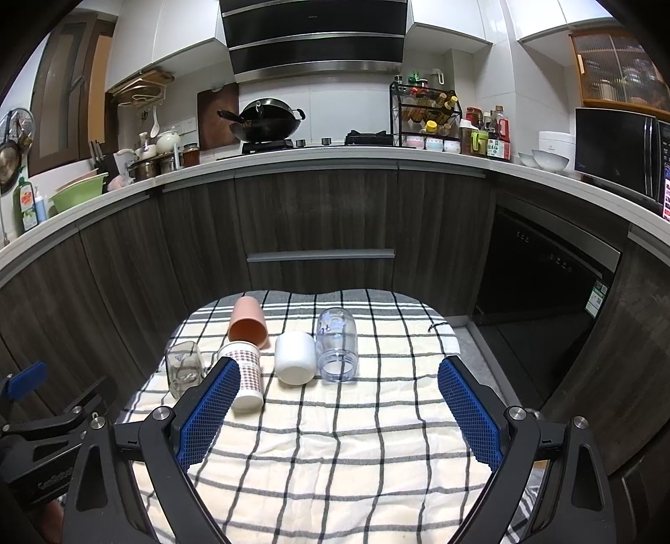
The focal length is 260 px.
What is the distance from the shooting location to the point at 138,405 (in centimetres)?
30.8

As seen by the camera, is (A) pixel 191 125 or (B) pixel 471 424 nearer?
(B) pixel 471 424

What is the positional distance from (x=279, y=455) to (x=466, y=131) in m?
1.355

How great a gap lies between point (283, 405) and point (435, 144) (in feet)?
3.894

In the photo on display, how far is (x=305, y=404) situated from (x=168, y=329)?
0.919m

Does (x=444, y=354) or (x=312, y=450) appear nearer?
(x=312, y=450)

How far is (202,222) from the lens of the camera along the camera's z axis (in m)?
0.905

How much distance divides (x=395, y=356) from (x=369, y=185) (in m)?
0.638

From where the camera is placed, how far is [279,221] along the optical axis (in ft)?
3.009

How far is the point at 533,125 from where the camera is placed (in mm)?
668

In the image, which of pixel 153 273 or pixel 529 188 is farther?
pixel 153 273

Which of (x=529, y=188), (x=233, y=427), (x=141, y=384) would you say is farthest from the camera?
(x=141, y=384)

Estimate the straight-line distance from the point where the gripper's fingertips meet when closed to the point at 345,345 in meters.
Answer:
0.256

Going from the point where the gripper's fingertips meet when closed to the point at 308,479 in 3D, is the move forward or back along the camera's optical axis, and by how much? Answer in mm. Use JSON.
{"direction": "forward", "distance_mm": 116}

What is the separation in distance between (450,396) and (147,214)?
1111mm

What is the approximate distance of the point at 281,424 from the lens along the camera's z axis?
320mm

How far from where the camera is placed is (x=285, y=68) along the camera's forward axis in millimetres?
978

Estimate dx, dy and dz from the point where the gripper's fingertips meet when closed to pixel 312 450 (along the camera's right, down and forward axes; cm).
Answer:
(-3.5, 17.3, 15.5)

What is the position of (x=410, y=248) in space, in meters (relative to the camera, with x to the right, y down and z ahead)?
(0.278, -0.153, 0.975)

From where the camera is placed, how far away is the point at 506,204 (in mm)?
755

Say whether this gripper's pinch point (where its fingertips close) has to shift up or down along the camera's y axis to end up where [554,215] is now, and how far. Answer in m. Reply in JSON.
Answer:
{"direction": "up", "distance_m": 0.239}

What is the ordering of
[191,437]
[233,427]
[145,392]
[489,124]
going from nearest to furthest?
[191,437] → [233,427] → [145,392] → [489,124]

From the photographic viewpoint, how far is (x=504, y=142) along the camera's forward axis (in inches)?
29.44

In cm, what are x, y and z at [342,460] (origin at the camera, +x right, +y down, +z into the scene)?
(0.5, 21.7, 27.1)

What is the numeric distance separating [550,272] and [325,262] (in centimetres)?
79.6

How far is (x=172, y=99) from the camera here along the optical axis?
99.2cm

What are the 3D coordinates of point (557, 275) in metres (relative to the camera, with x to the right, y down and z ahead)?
(0.607, -0.033, 0.527)
